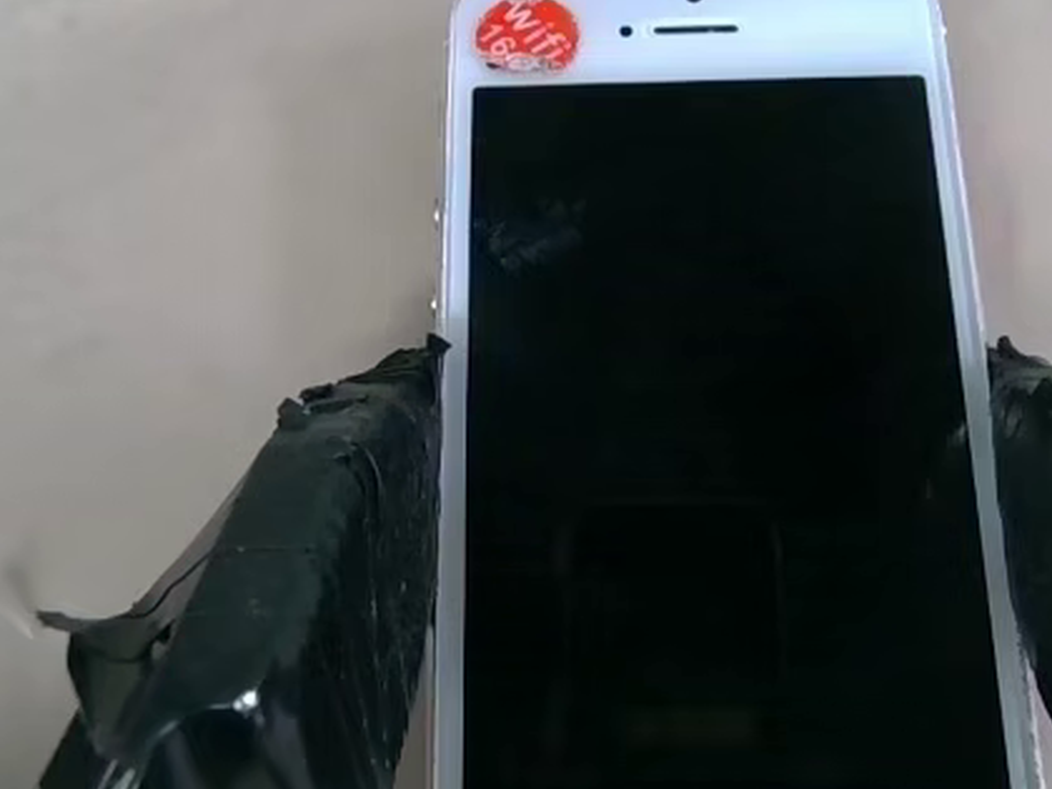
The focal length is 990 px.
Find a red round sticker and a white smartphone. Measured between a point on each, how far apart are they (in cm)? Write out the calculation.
Red round sticker: pixel (529, 31), depth ≈ 11.1 cm
White smartphone: pixel (730, 687), depth ≈ 9.0 cm
Difference across the image ≈ 6.9 cm
Depth difference = 11.1 − 9.0 = 2.1 cm
Straight-line distance = √(difference across the image² + depth difference²) = √(6.9² + 2.1²) = 7.2 cm
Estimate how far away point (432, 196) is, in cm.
11.7
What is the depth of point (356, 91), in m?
0.121
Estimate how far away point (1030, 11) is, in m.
0.126
